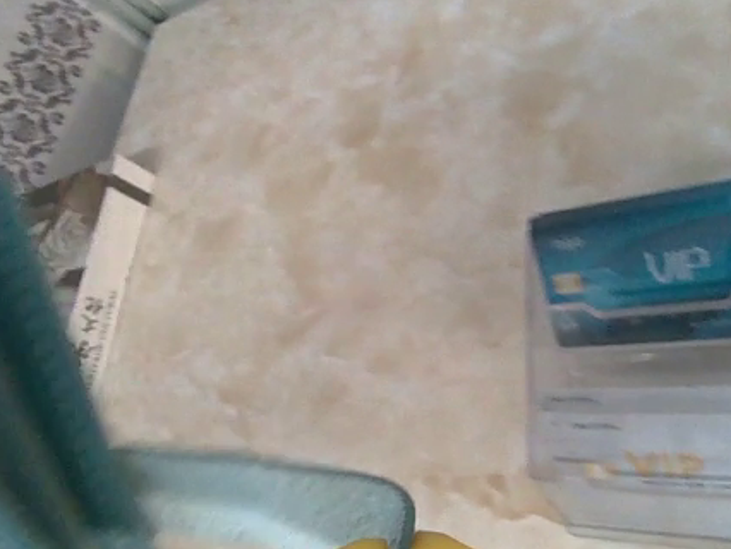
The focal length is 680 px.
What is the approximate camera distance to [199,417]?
46.8 cm

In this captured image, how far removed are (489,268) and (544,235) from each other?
9.4 cm

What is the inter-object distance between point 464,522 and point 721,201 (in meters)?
0.184

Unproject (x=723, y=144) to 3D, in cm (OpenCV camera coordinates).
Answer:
(16.4, -5.9, 30.7)

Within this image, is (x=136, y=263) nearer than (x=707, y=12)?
No

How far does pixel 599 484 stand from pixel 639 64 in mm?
219

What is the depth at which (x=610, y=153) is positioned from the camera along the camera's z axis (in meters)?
0.343

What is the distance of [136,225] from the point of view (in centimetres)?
61.0

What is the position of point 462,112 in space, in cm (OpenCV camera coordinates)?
(6.0, -9.9, 42.0)

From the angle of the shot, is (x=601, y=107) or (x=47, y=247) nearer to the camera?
(x=601, y=107)

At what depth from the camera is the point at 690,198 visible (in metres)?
0.234

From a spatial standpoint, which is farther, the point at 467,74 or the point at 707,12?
the point at 467,74

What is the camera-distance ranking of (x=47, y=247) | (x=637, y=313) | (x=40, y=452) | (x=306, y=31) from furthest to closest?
(x=47, y=247)
(x=306, y=31)
(x=637, y=313)
(x=40, y=452)

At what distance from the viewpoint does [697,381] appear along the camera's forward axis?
23.4 cm

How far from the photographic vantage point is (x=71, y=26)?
2.485ft

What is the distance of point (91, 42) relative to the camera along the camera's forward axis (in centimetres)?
77.6

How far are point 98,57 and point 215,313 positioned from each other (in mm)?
432

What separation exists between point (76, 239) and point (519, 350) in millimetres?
429

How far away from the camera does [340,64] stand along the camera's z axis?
1.707 feet

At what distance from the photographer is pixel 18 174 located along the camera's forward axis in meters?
0.707

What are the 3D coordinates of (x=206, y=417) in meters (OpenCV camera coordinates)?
(-0.109, 0.099, 0.463)

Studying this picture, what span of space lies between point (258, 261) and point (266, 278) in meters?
0.020

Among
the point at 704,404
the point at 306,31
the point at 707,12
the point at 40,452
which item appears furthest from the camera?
the point at 306,31
